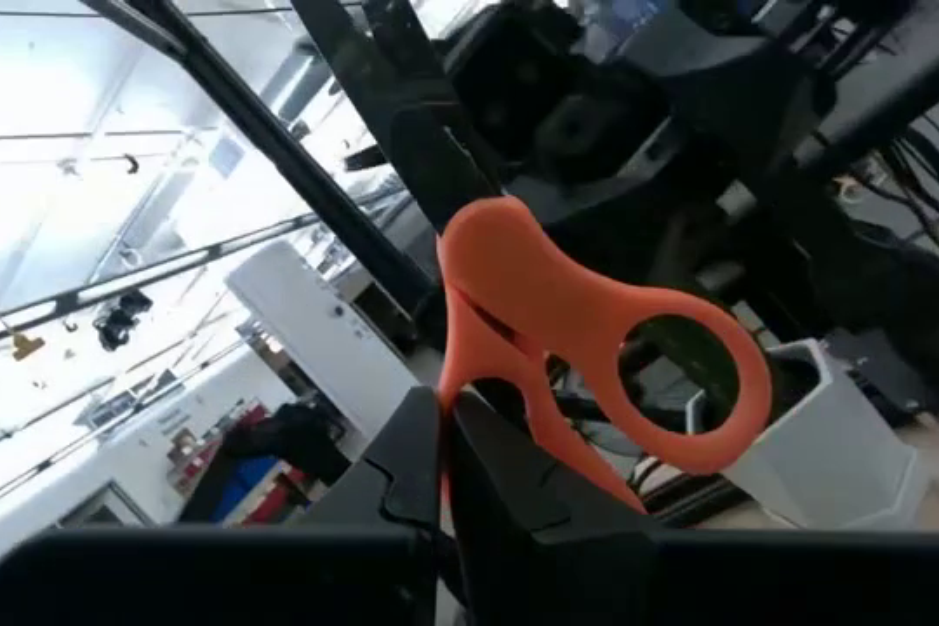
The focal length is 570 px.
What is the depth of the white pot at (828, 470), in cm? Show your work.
Actual span ≈ 12.3 cm
Edge pixels: (765, 508), (873, 407)
Span in pixels = √((873 − 765)² + (508 − 407)²) = 148 px
Distance = focal length × actual span / span in pixels = 570 × 12.3 / 148 = 47.4 cm
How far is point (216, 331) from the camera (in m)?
5.177
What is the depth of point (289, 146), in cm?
66.8
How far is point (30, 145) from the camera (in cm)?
283.9
